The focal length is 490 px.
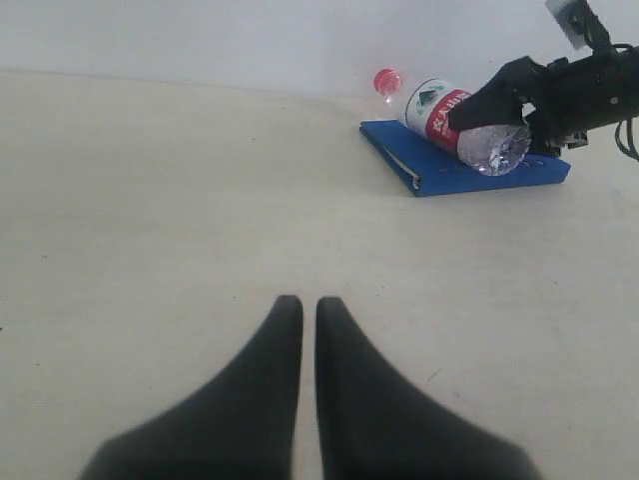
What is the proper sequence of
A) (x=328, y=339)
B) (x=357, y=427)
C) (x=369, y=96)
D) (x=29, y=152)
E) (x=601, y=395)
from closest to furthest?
(x=357, y=427) → (x=328, y=339) → (x=601, y=395) → (x=29, y=152) → (x=369, y=96)

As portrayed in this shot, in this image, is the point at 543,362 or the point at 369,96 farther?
the point at 369,96

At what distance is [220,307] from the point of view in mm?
336

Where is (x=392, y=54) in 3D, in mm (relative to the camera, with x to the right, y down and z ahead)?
(100, -217, 657)

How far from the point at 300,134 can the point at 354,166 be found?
8.6 centimetres

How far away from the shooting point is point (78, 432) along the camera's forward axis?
258 mm

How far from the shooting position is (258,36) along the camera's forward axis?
2.042 ft

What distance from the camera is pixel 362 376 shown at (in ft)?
0.259

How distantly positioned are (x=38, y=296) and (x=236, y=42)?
16.15 inches

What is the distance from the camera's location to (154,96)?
59.9cm

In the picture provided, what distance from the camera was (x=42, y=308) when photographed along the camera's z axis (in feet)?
1.051

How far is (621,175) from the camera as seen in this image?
22.28 inches

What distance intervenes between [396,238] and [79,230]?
25.6 centimetres

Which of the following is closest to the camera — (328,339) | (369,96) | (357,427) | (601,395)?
(357,427)

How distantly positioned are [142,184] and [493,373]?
32.7cm

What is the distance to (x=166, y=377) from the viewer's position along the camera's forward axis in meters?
0.289

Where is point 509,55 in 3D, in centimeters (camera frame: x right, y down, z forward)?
(26.2, -22.1, 67.6)

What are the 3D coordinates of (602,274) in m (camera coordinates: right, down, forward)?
(0.236, 0.047, 0.412)

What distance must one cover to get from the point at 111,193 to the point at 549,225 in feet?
1.310

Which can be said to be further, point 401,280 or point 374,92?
point 374,92

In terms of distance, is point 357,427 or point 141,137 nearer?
point 357,427

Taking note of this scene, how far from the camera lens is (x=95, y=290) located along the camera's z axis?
337mm

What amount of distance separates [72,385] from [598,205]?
1.612 feet
